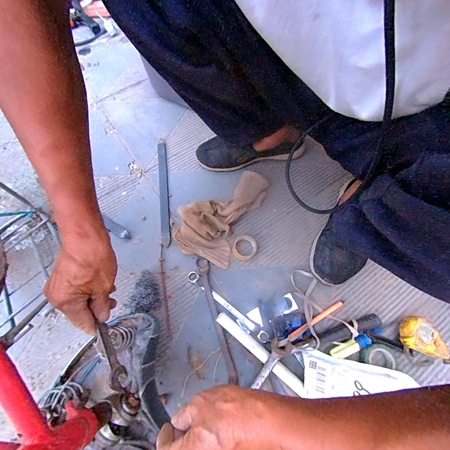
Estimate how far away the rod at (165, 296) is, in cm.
43.5
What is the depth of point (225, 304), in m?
0.415
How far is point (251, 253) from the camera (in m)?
0.445
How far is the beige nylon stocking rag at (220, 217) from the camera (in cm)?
47.4
